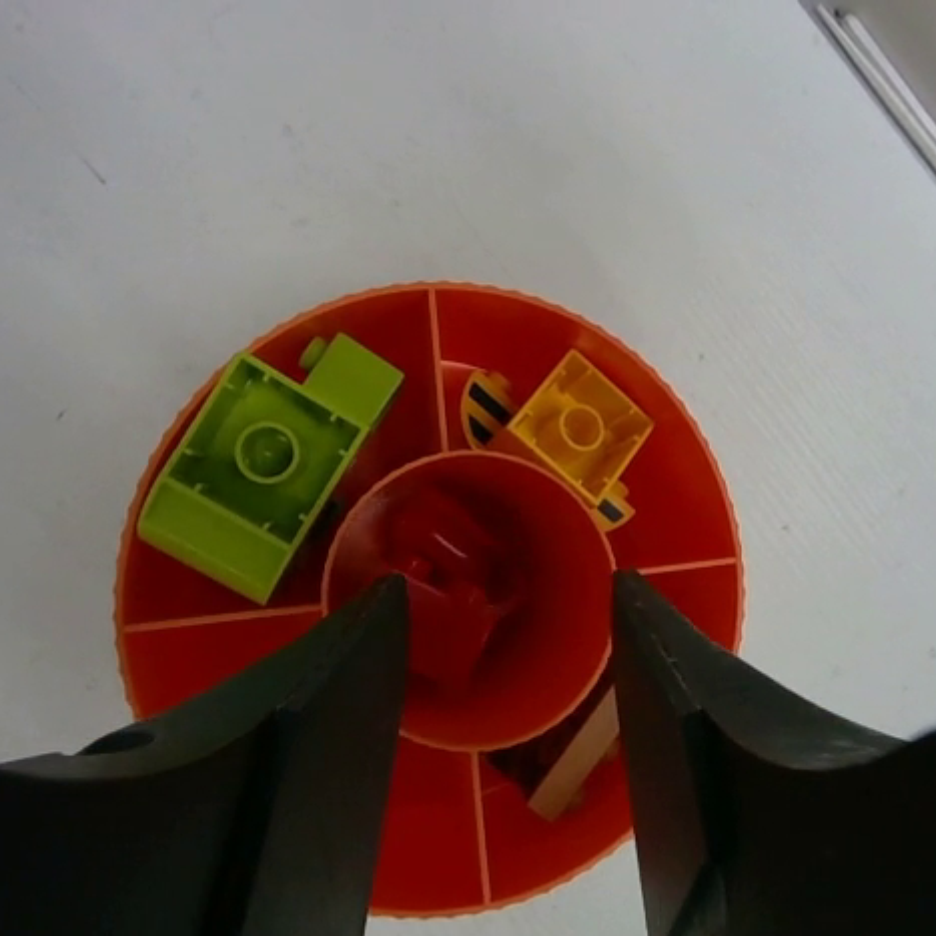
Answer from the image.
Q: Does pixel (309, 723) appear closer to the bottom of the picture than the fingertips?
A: Yes.
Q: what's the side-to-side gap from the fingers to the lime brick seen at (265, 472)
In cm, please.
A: My estimate is 5.3 cm left.
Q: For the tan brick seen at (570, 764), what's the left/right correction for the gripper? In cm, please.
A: My estimate is 1.4 cm right.
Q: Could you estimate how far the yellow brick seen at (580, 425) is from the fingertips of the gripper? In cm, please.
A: Close to 7.6 cm.
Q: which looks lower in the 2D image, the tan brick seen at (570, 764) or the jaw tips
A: In the 2D image, the tan brick seen at (570, 764) appears lower than the jaw tips.
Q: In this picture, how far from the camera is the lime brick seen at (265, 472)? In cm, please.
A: It's about 17.0 cm away.
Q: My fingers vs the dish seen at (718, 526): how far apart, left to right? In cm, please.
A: Best guess: 5.3 cm right.
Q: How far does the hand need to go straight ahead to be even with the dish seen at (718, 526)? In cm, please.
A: The dish seen at (718, 526) is 4.4 cm ahead.
